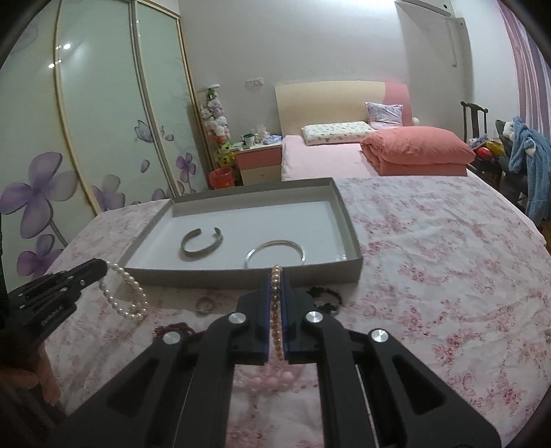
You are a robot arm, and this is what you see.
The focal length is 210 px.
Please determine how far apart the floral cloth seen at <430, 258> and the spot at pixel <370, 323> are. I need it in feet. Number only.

0.4

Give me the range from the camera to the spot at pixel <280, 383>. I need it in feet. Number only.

0.4

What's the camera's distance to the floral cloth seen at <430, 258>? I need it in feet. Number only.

0.7

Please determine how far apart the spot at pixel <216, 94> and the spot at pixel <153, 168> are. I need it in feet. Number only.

3.4

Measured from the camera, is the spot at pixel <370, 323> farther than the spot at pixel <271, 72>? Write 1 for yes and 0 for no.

0

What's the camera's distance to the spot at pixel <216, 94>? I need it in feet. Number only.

5.8

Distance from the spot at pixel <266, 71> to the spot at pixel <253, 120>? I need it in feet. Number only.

1.8

